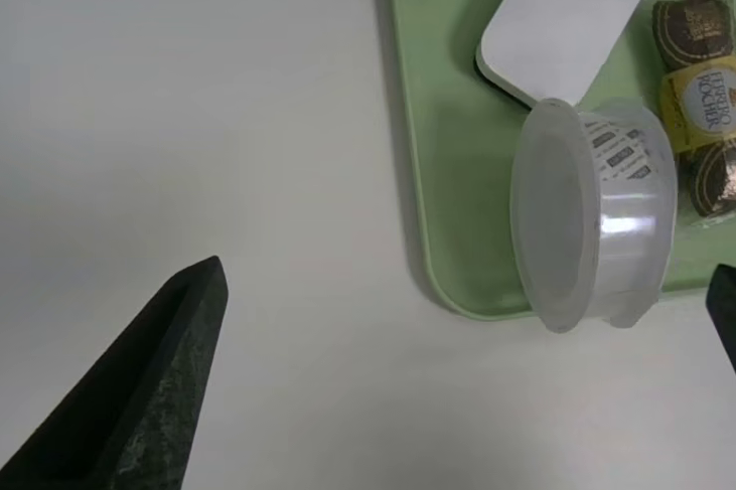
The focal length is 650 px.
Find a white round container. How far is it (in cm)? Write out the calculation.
Pixel: (593, 173)
Edge pixels: (590, 316), (596, 111)
Span in the image = sqrt((596 - 590)^2 + (316 - 111)^2) = 205 px
Physical span ≈ 8.7 cm
Distance from the camera = focal length * physical span / span in the image = 650 * 8.7 / 205 = 27.6 cm
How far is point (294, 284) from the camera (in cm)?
33.3
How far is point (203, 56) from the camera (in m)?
0.328
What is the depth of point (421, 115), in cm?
34.4
